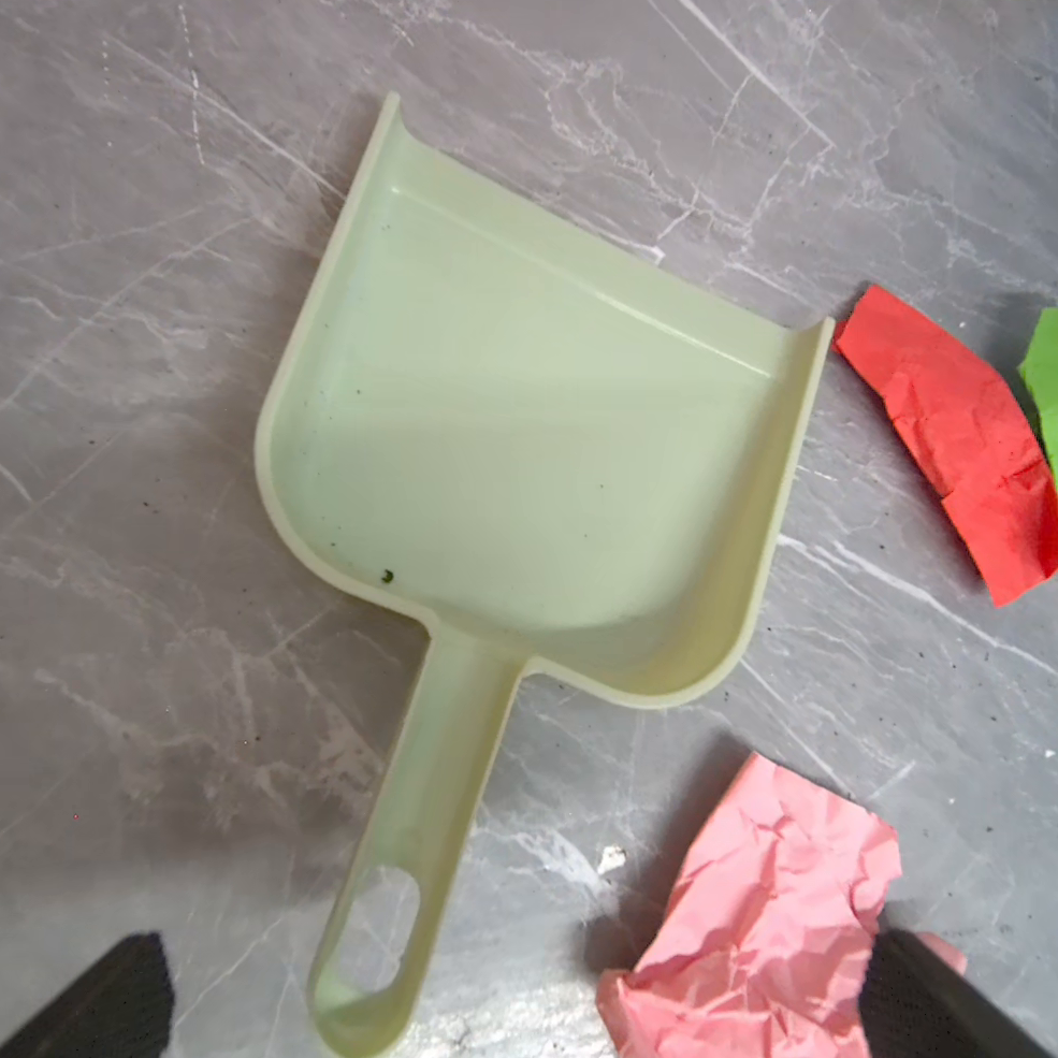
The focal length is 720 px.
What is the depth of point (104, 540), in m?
0.165
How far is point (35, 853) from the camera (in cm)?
15.5
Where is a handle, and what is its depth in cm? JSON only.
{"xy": [440, 762], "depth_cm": 15.5}
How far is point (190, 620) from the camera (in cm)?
16.7
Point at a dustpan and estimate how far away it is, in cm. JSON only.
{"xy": [534, 422], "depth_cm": 19.0}
